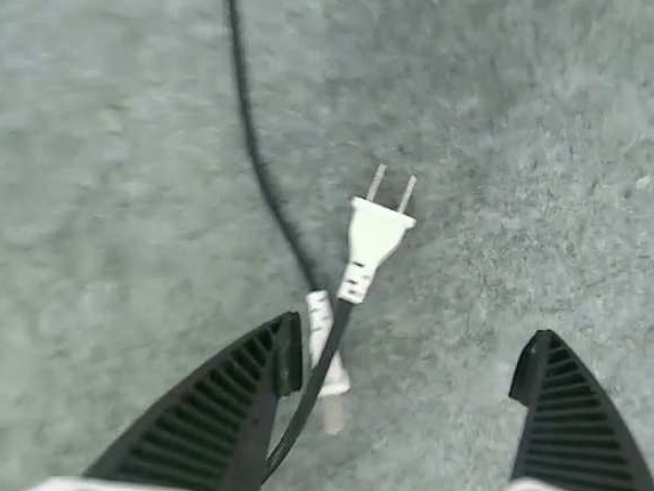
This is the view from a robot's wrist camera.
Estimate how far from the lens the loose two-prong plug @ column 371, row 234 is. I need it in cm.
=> 20.4cm
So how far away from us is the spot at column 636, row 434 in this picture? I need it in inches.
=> 9.2in
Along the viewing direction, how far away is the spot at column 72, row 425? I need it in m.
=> 0.211m
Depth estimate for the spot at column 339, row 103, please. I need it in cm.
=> 19.9cm
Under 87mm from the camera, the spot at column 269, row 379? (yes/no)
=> No
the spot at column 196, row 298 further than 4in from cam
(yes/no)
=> Yes
